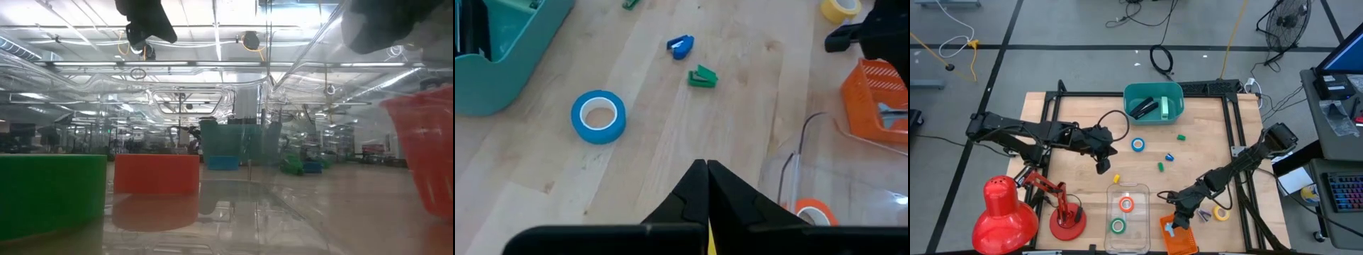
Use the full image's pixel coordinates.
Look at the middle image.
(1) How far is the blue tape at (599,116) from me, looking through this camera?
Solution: 319 millimetres.
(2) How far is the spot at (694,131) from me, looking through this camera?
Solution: 341 millimetres.
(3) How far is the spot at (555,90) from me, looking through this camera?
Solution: 330 millimetres.
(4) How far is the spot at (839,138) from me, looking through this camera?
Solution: 373 millimetres.
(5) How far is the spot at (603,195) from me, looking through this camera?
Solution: 294 millimetres.
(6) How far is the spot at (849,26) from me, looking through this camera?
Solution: 336 millimetres.
